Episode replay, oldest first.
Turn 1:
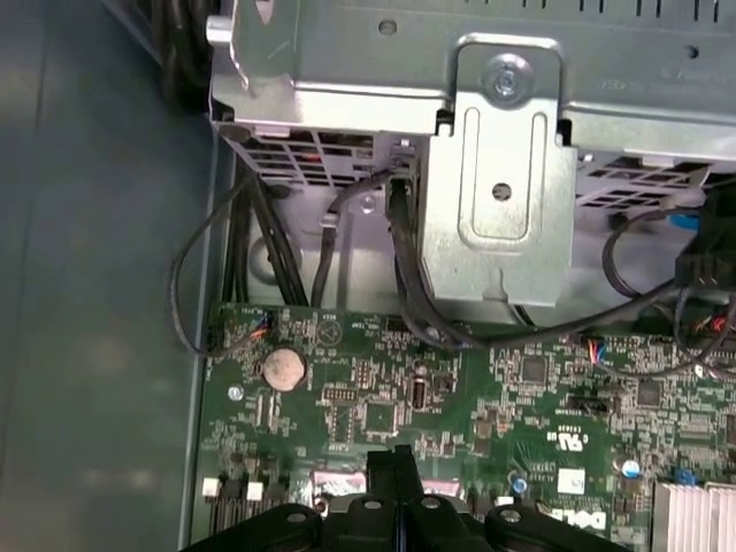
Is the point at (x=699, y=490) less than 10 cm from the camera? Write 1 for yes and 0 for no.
0
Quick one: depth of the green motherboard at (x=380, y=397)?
Roughly 22.5 cm from the viewpoint.
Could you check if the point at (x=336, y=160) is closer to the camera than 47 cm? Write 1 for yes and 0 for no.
1
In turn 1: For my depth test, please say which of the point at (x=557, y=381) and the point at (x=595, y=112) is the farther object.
The point at (x=557, y=381) is more distant.
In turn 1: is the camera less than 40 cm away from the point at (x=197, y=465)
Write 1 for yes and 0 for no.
1
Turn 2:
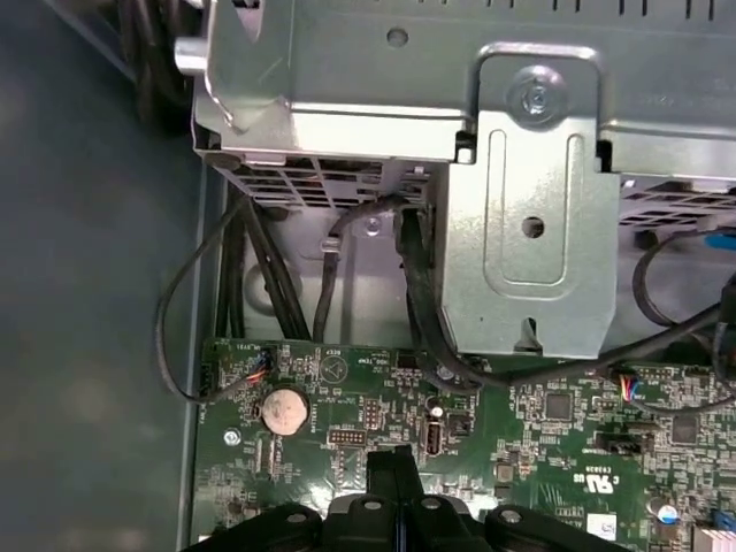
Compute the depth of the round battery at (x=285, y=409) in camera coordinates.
The depth is 20.0 cm.
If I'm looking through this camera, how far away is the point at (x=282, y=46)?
I'd say 12.4 cm.
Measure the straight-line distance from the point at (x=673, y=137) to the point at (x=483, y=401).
Around 12.8 cm.
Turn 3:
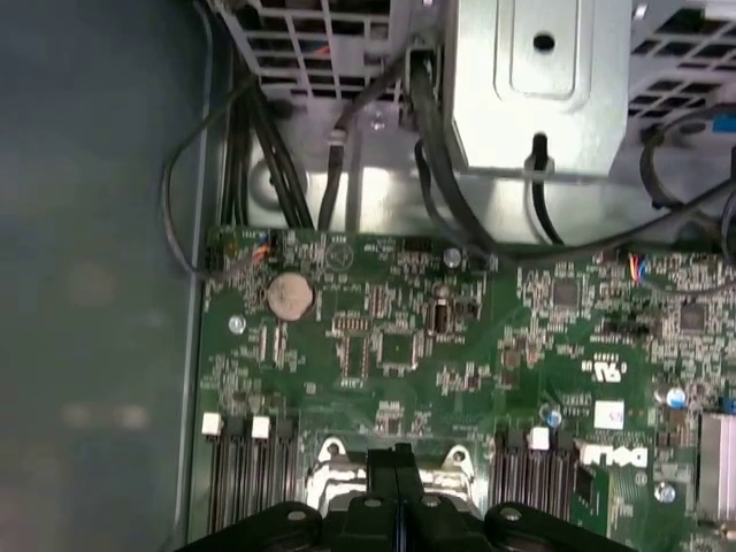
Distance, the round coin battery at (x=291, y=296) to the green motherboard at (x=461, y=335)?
It's about 7.7 cm.
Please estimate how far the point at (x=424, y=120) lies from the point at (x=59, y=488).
Straight line: 14.1 cm.
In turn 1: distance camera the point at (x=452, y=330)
Its depth is about 18.1 cm.
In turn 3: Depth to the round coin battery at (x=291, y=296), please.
The camera is 19.9 cm from the round coin battery at (x=291, y=296).
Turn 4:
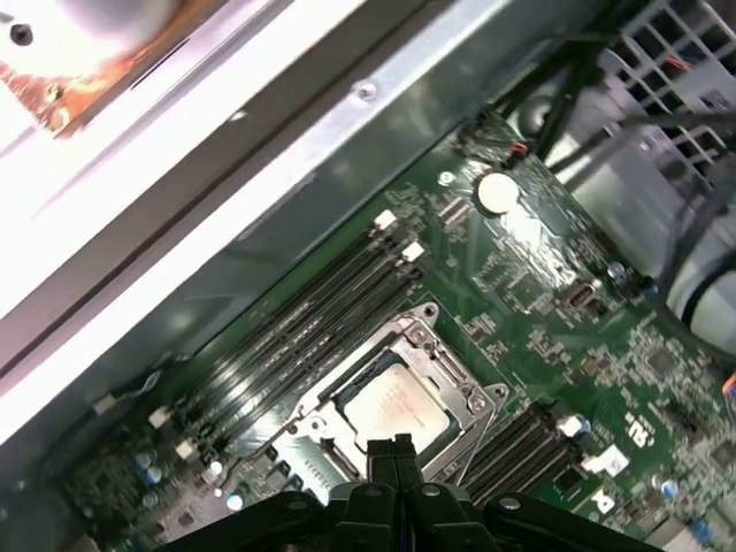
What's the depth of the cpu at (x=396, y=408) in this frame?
I'd say 22.9 cm.
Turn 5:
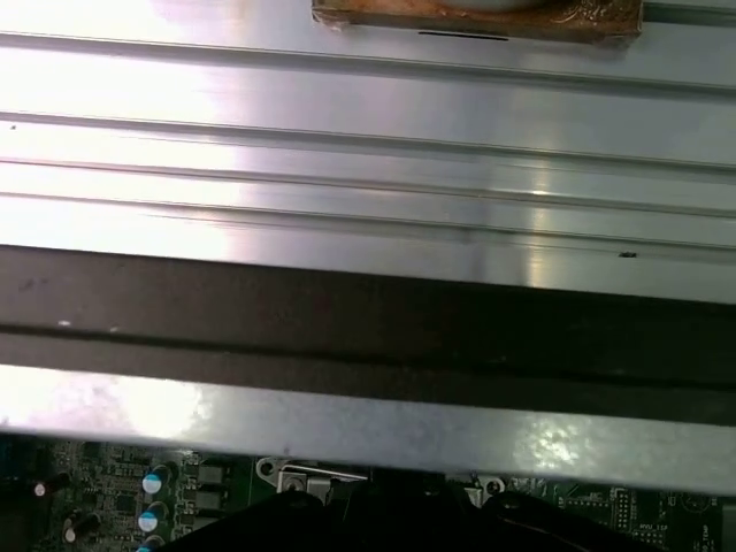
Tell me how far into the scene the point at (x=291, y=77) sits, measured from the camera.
Somewhere near 22.2 cm.
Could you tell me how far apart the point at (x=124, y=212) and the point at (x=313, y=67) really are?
It's about 11.8 cm.
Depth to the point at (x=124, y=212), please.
Roughly 22.6 cm from the viewpoint.
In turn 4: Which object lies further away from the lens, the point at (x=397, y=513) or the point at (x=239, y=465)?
Probably the point at (x=239, y=465).
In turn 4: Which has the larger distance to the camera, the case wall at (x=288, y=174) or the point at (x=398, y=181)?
The point at (x=398, y=181) is farther.
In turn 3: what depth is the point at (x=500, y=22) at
Depth: 12.4 cm.
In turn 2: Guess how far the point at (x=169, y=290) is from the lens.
About 17.0 cm.
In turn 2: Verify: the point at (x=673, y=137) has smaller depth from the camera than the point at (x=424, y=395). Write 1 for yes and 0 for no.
1
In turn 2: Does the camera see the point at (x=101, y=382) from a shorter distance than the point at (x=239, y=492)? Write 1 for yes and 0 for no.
1
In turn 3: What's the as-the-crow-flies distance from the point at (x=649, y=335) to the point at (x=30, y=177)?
The distance is about 23.0 cm.
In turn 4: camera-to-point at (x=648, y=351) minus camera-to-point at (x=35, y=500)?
That's about 4.5 cm.
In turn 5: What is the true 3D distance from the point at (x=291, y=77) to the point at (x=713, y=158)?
About 20.8 cm, straight-line.
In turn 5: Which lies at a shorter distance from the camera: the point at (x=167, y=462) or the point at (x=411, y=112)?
the point at (x=167, y=462)
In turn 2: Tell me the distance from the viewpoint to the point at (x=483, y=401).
Roughly 20.6 cm.
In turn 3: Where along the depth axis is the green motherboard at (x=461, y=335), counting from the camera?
Close to 20.4 cm.
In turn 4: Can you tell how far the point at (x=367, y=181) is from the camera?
Maybe 19.9 cm.
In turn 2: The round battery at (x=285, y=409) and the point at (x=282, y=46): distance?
About 14.3 cm, straight-line.
